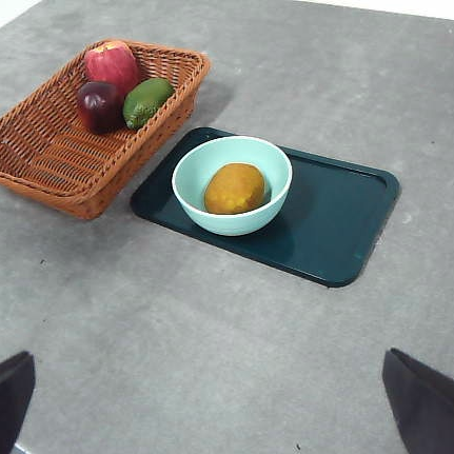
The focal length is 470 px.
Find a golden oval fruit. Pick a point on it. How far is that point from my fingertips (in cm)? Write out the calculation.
Where the fingertips would meet: at (212, 365), depth ≈ 12.3 cm
Golden oval fruit: at (235, 188), depth ≈ 47.8 cm
Ahead = object depth − fingertip depth = 47.8 − 12.3 = 35.5 cm
Right of the fingertips ≈ 2.6 cm
Down from the fingertips ≈ -9.4 cm
Distance = √(ahead² + right² + down²) = √(35.5² + 2.6² + (-9.4)²) = 36.8 cm
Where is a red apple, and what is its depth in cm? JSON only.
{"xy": [113, 66], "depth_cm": 61.7}
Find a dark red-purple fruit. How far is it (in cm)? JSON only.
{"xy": [99, 103], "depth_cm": 58.2}
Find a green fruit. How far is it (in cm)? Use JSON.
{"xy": [145, 101], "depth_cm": 57.8}
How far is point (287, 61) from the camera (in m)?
0.696
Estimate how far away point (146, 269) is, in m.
0.487
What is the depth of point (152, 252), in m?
0.501
